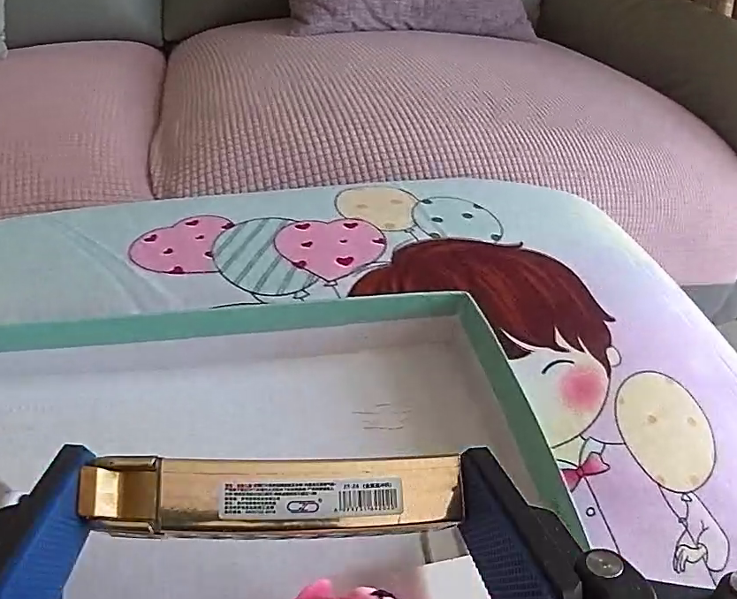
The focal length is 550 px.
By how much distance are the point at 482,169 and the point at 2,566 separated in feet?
1.456

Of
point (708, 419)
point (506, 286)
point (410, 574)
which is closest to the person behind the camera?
point (410, 574)

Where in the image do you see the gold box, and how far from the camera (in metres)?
[285,497], 0.102 metres

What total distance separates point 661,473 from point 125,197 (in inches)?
15.99

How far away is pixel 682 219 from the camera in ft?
1.814

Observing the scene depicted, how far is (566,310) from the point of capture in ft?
0.929

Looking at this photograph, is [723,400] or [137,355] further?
[723,400]

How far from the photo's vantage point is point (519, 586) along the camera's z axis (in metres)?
0.083

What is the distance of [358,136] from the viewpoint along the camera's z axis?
444 mm

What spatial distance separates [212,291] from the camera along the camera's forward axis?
26.5 centimetres

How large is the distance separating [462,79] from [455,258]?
0.353m

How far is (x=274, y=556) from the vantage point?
17.1 cm

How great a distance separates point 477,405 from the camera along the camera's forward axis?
22.9 cm

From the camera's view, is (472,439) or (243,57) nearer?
(472,439)

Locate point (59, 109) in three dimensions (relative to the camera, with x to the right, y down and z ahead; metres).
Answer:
(-0.307, -0.198, 0.465)

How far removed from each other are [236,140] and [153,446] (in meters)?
0.311

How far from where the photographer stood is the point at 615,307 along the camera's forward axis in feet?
0.955

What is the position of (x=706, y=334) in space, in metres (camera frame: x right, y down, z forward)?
(0.211, 0.020, 0.290)
